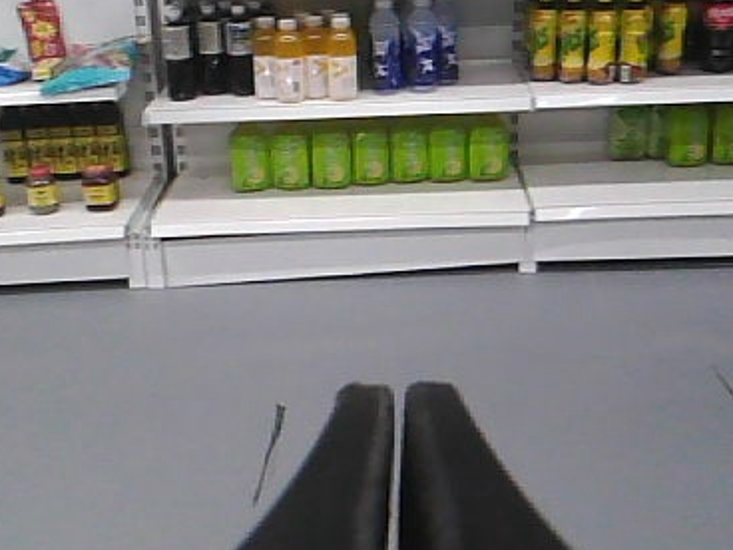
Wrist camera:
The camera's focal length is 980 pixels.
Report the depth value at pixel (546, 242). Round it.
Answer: Pixel (546, 242) sits about 234 cm away.
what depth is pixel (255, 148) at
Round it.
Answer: Roughly 244 cm.
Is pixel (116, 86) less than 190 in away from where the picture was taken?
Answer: Yes
